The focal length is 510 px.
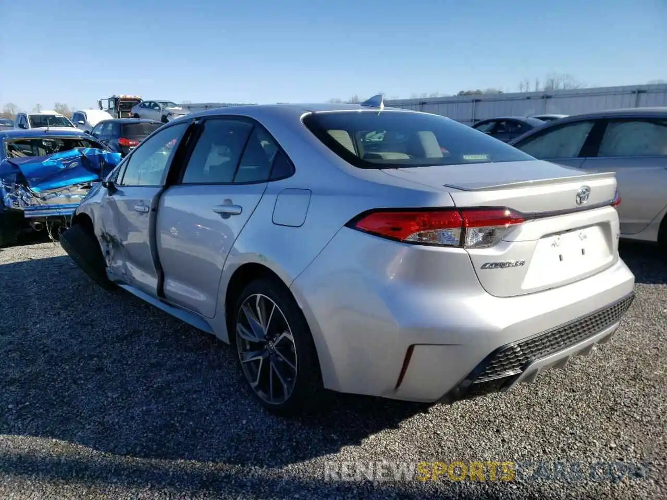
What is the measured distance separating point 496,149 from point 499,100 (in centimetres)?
2196

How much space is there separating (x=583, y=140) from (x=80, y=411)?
17.6 ft

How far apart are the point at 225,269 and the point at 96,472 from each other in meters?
1.13

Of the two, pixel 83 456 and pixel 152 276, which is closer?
pixel 83 456

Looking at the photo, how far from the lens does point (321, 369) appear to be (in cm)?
235

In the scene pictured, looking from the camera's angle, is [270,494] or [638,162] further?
[638,162]

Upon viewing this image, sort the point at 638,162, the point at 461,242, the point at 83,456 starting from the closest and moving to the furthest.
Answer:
the point at 461,242 → the point at 83,456 → the point at 638,162

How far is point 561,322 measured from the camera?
7.18 ft

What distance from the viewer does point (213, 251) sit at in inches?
114

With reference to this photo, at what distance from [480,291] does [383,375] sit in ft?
1.73

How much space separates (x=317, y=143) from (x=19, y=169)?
5588 mm

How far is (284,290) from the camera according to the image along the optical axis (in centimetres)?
245

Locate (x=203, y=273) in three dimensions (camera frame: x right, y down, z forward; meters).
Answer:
(-0.77, 0.14, 3.03)

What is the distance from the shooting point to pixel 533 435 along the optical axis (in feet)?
8.14

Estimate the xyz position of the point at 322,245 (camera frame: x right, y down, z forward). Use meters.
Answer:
(-0.05, -0.02, 2.22)

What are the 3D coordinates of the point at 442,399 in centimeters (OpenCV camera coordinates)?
(45, 63, 215)

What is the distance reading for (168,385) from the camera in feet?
10.1

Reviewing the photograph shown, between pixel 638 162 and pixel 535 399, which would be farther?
pixel 638 162

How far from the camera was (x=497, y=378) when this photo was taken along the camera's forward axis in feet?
6.85

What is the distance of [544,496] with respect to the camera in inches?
82.0

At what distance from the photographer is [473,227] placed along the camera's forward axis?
2.00 meters

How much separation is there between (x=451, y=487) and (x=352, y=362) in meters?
0.66

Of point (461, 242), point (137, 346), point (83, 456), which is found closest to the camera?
point (461, 242)
